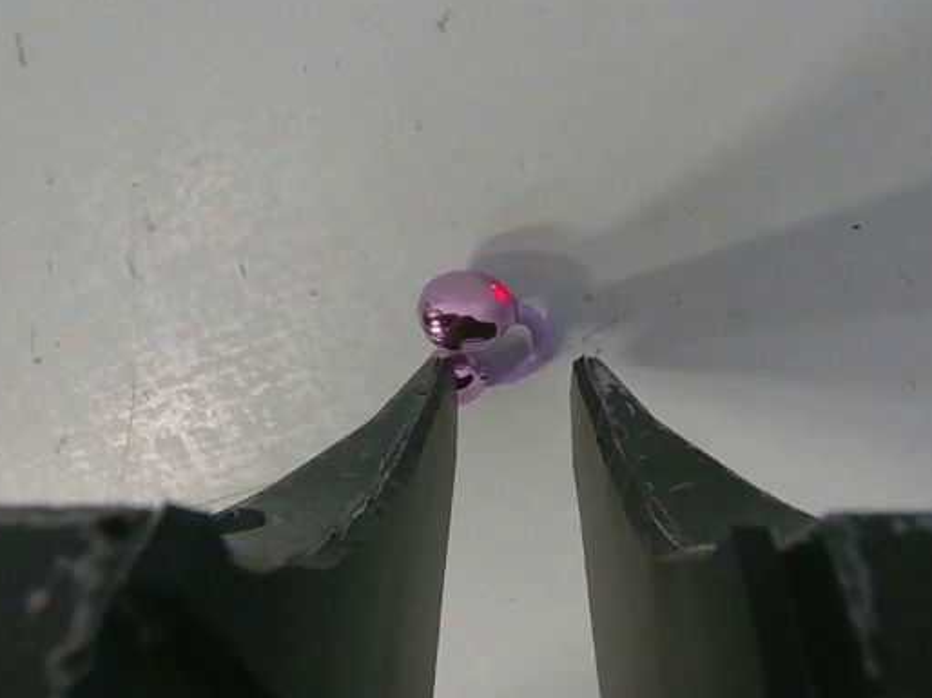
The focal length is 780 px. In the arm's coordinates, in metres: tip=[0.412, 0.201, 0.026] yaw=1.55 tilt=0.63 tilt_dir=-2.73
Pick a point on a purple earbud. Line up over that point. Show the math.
Purple earbud: pixel (468, 307)
Where the gripper would land: (527, 352)
Error right in the picture ≈ -0.010 m
Error up in the picture ≈ 0.011 m
Picture right, in the arm's axes = (cos(yaw), sin(yaw)) = (cos(1.55), sin(1.55)) = (0.021, 1.000)
Picture up, in the arm's axes = (-sin(yaw), cos(yaw)) = (-1.000, 0.021)
Move = error right × picture right + error up × picture up = -0.010 × (0.021, 1.000) + 0.011 × (-1.000, 0.021) = (-0.011, -0.010) m
New position = tip + move = (0.412, 0.201) + (-0.011, -0.010) = (0.401, 0.191) m
Distance to move = √((-0.011)² + (-0.010)²) = 0.015 m
Lined up before the move (within 0.02 m)? 0.015 < 0.02, so yes
